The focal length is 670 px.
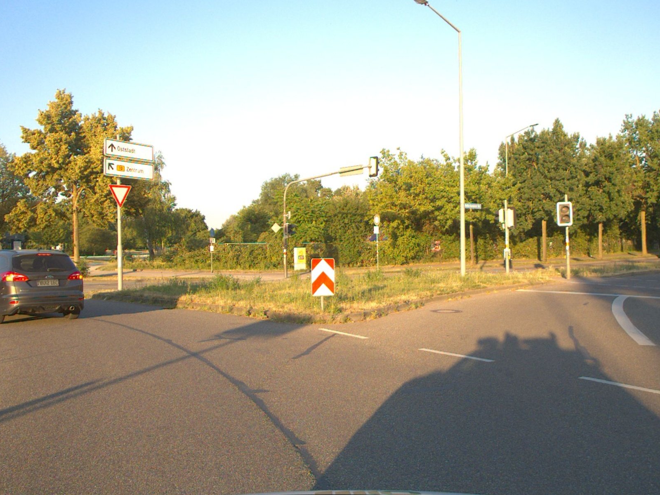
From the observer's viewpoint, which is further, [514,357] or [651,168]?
[651,168]

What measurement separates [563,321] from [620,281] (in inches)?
556

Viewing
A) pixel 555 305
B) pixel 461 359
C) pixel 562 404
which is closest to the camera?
pixel 562 404

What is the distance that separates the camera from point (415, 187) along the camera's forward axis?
4921 centimetres

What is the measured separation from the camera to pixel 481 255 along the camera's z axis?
189 feet

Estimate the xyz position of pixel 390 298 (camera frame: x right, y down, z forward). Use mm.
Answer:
(1518, 1217, 16747)

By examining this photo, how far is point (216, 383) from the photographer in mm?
7510

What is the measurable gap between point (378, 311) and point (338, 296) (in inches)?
96.2

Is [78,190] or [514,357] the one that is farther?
[78,190]

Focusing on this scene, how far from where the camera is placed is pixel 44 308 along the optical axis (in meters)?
13.4

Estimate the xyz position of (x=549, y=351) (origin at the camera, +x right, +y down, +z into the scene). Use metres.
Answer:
(3.17, 1.44, 9.65)

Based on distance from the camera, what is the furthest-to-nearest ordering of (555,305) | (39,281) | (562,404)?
(555,305), (39,281), (562,404)

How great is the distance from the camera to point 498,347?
33.1 ft

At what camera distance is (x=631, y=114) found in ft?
221

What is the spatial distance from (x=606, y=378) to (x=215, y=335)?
647cm

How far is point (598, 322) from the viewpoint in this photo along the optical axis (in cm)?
1314

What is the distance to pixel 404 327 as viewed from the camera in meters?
12.6

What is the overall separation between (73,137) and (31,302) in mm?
28070

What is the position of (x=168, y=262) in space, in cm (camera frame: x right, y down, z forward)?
(-1298, 116, 5341)

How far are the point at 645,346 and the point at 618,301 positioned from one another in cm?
828

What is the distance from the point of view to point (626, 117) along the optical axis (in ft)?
223

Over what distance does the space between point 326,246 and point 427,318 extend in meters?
34.7

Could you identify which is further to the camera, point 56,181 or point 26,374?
point 56,181
